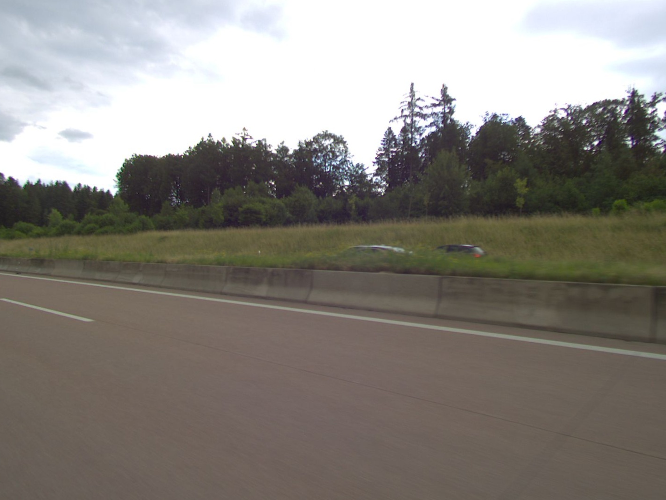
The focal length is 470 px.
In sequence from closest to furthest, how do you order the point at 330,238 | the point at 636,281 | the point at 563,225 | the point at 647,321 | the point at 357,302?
1. the point at 647,321
2. the point at 636,281
3. the point at 357,302
4. the point at 563,225
5. the point at 330,238

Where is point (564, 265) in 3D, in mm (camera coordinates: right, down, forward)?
(4602, 296, 9463)

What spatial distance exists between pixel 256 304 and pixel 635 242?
85.7 feet

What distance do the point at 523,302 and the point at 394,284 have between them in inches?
106

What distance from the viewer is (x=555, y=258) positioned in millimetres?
9269

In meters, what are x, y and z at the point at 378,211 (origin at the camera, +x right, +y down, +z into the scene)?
(6.70, -5.52, 68.85)

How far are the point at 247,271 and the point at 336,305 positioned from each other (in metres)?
3.55

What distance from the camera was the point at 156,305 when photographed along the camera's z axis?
1164cm

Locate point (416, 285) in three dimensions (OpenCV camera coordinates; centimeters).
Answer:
(173, 70, 976)

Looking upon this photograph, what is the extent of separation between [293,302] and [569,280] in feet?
20.5

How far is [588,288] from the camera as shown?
7749mm

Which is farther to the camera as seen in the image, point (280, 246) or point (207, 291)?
point (280, 246)

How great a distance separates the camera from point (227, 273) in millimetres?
13839

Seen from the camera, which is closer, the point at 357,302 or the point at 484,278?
the point at 484,278

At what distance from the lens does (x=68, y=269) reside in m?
21.6

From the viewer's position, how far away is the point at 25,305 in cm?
1157

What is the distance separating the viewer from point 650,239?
28.4m

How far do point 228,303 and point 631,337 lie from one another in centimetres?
841

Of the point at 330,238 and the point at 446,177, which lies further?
the point at 446,177

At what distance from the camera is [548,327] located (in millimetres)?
7935

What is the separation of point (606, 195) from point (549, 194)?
608 cm

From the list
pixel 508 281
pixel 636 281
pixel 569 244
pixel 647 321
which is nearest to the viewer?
pixel 647 321

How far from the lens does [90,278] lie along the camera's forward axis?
19660 mm
